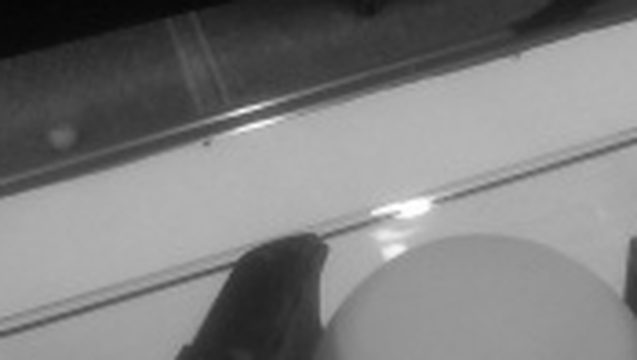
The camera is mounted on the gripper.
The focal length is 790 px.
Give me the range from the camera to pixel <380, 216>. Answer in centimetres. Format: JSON {"value_cm": 17.0}
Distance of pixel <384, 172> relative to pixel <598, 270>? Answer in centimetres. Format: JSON {"value_cm": 8.1}
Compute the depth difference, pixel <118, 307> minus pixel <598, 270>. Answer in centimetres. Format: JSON {"value_cm": -7.3}
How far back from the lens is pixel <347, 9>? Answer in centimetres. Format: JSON {"value_cm": 140.0}
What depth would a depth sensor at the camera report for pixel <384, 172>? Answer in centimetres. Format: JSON {"value_cm": 27.7}
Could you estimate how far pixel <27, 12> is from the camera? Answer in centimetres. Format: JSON {"value_cm": 123.9}
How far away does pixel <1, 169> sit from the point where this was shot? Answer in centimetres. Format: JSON {"value_cm": 119.7}
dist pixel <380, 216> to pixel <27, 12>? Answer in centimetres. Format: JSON {"value_cm": 118.4}
